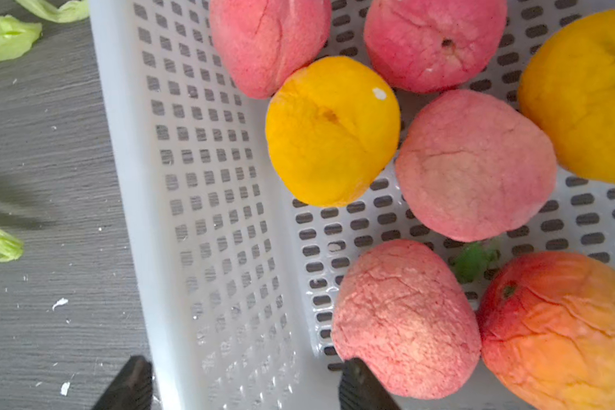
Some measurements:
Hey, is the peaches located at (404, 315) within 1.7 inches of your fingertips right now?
no
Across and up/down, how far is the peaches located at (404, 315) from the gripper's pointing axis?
right: 2.5 inches, then down: 1.5 inches
